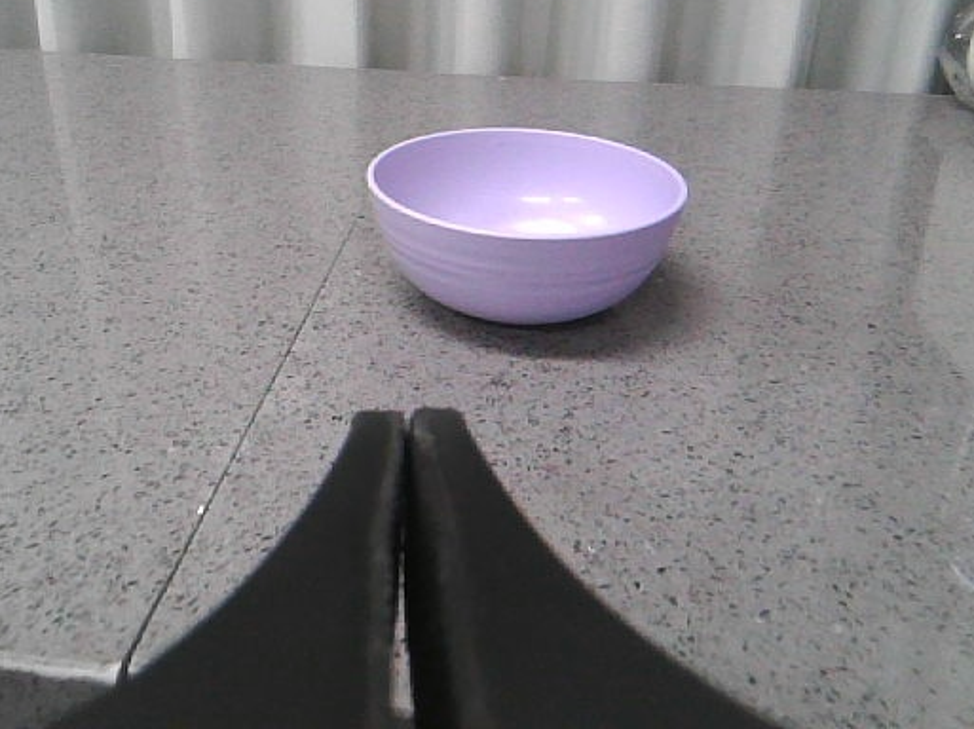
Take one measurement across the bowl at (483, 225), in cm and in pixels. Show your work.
Real size: about 11.6 cm
Endpoints: (378, 225), (674, 225)
Apparent size = 674 - 378 = 296 px
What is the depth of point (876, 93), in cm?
76.4
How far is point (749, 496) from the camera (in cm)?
30.0
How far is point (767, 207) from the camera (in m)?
0.530
